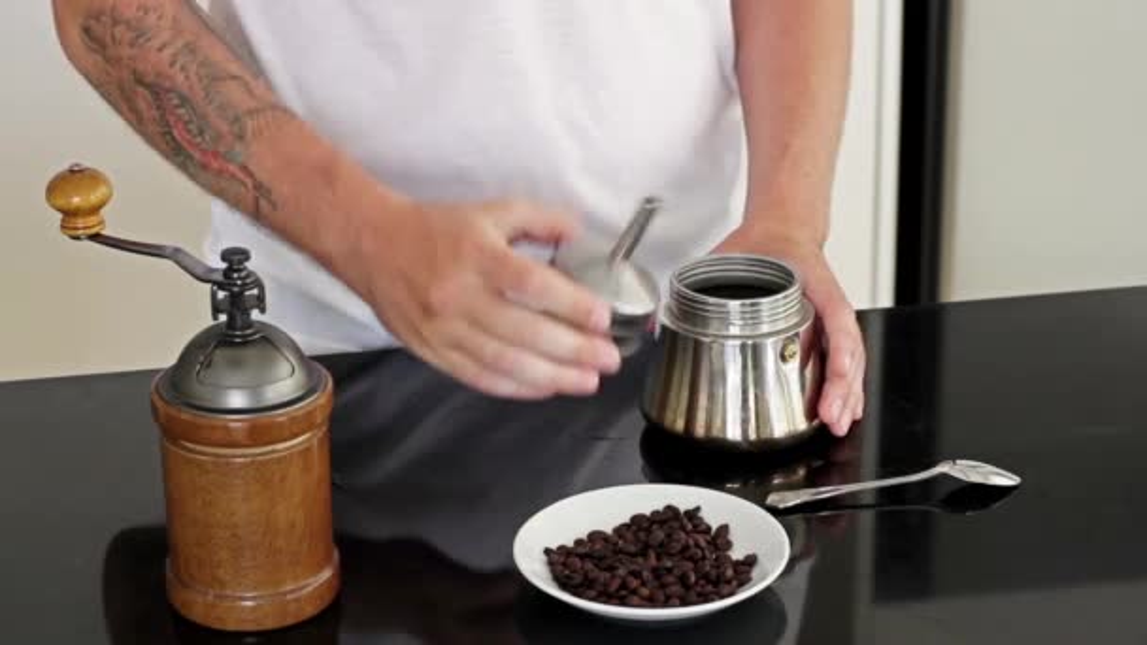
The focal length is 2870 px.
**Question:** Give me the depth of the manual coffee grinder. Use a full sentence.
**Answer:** The picture puts the manual coffee grinder at a depth of 4.6 ft.

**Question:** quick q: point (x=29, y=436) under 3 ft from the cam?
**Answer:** no

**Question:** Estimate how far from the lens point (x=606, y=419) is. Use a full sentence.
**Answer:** The z-distance from the camera to point (x=606, y=419) is 5.4 ft.

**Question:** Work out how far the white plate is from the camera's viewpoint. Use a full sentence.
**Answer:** Seen from the camera, the white plate lies at a depth of 5.0 ft.

